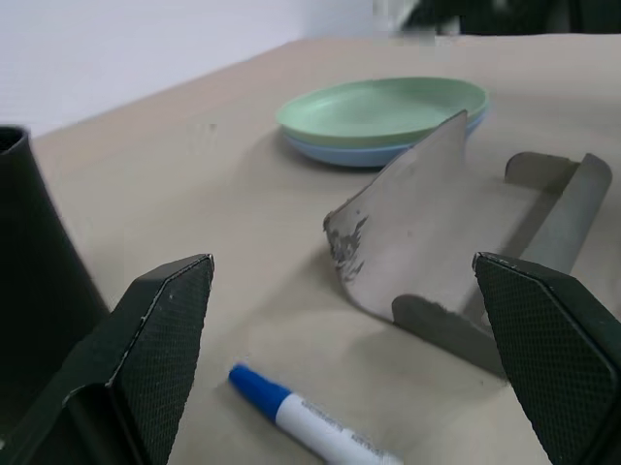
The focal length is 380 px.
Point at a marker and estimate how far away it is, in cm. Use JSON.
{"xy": [335, 443], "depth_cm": 11.8}
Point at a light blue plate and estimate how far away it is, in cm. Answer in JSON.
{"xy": [374, 157], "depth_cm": 27.9}
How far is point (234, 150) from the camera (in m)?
0.374
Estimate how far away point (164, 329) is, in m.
0.069
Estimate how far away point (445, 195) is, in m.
0.230
